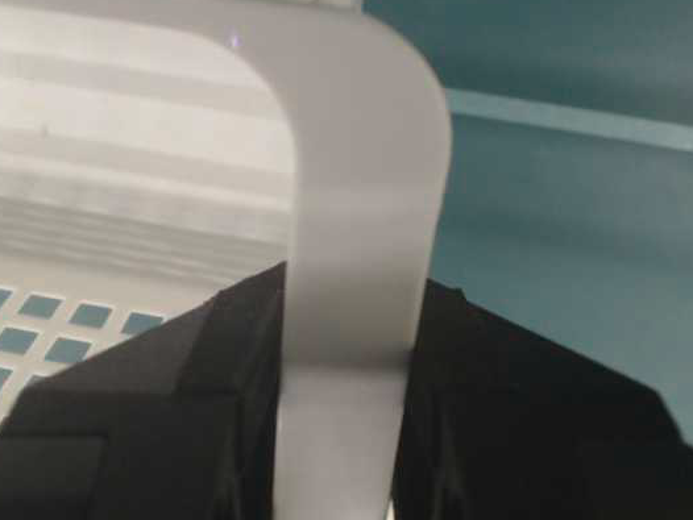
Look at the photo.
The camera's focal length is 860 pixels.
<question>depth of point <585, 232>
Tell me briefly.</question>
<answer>46.5cm from the camera.</answer>
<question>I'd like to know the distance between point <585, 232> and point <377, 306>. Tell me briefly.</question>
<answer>37.0cm</answer>
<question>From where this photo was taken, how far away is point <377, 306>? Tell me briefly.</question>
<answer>Roughly 11.7cm from the viewpoint.</answer>
